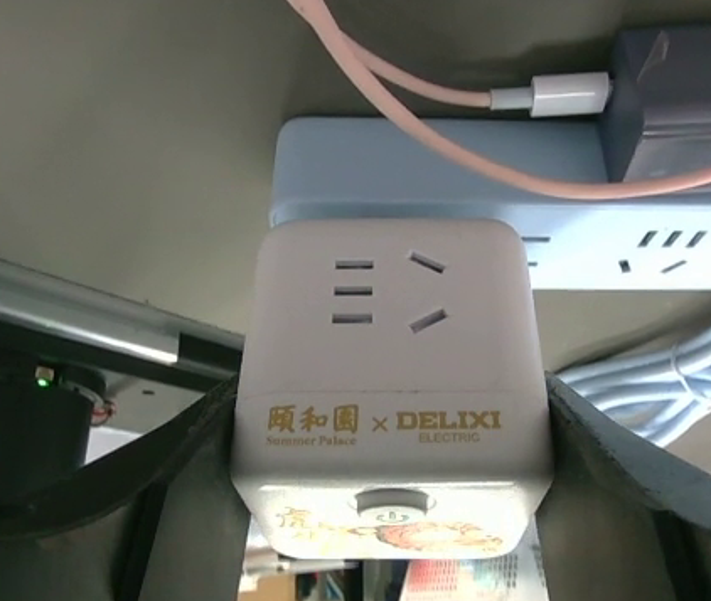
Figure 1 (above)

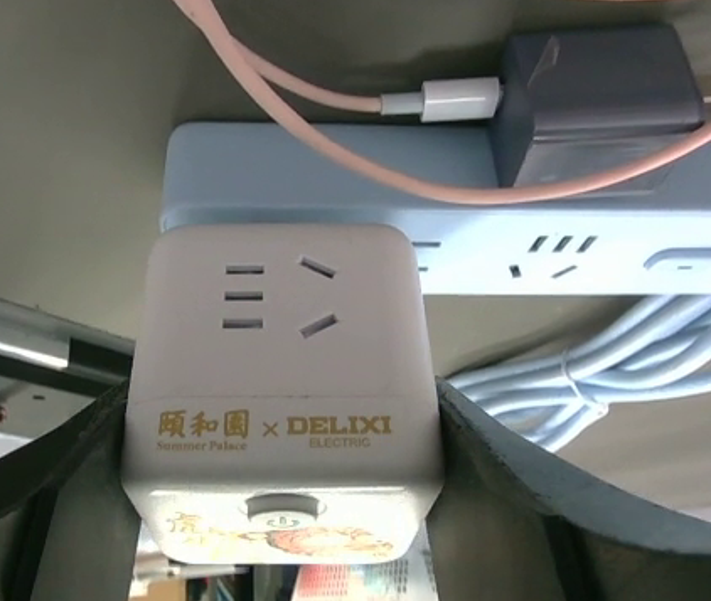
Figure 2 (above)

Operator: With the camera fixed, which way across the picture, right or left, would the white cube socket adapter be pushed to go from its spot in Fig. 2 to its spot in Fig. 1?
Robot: right
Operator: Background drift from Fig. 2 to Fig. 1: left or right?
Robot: right
